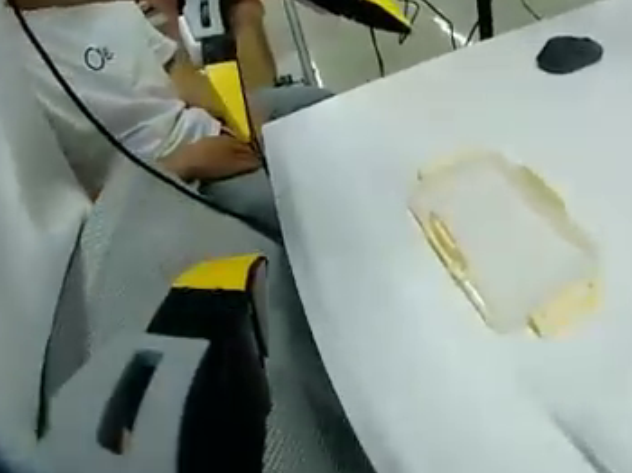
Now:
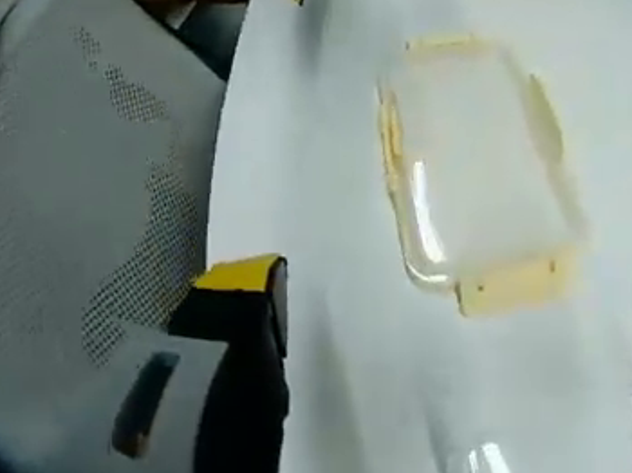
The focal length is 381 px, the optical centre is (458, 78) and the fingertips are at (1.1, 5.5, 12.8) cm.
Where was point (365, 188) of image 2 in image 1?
[437, 285]
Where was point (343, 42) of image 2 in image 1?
[368, 190]
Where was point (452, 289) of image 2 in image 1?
[526, 324]
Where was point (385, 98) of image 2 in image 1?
[423, 219]
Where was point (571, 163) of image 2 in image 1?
[573, 215]
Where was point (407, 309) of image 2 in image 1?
[500, 348]
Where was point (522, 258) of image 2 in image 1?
[566, 287]
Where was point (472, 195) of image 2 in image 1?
[513, 262]
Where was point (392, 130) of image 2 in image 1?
[445, 238]
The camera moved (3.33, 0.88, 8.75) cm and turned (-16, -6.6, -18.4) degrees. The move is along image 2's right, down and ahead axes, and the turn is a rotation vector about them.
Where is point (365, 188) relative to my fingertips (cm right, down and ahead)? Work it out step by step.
In image 1: (437, 285)
Lens distortion: too large to triangulate
Estimated depth ≈ 22.0 cm
Right of the camera ≈ -5.7 cm
Down from the camera ≈ 6.7 cm
Offset = (right, down, depth) − fingertips = (-5.7, 6.7, 22.0) − (1.1, 5.5, 12.8) = (-6.8, 1.2, 9.2) cm
Would the fingertips close on that exact spot? no
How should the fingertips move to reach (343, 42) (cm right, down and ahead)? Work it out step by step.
In image 1: (368, 190)
Lens distortion: small
Without the rotation = (368, 190) rotated by (16, 6.6, 18.4) degrees = (402, 56)
Disparity in x = 402 − 343 = 59 px
Pixels from centre = 402 − 458 = -56 px
Depth = (focal length × move right − pixels from centre × move ahead) / disparity = (381 × 3.33 − (-56) × 8.75) / 59 = (1268.73 − (-490)) / 59 = 1758.73 / 59 = 29.8 cm
Right of the camera ≈ -9.3 cm
Down from the camera ≈ -2.9 cm
Offset = (right, down, depth) − fingertips = (-9.3, -2.9, 29.8) − (1.1, 5.5, 12.8) = (-10.4, -8.4, 17.0) cm
Would the fingertips close on that exact spot? no
